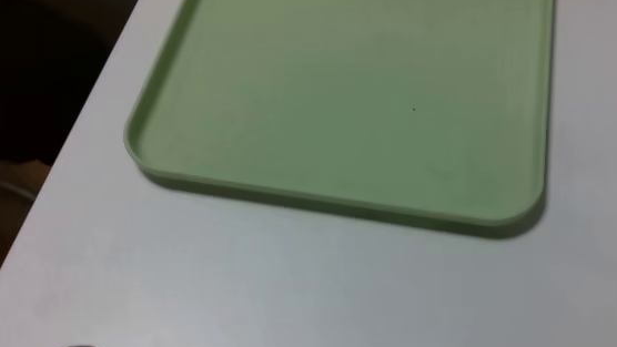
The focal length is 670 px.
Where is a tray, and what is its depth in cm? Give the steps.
Location: (366, 85)
Edge pixels: (149, 76), (548, 96)
Size in pixels = √((548 − 149)² + (96 − 76)²) = 400 px
Physical size ≈ 24.1 cm
Distance from the camera = focal length × physical size ÷ size in pixels = 670 × 24.1 ÷ 400 = 40.4 cm
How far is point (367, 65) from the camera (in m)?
0.42
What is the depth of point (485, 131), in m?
0.39
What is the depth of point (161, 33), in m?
0.45
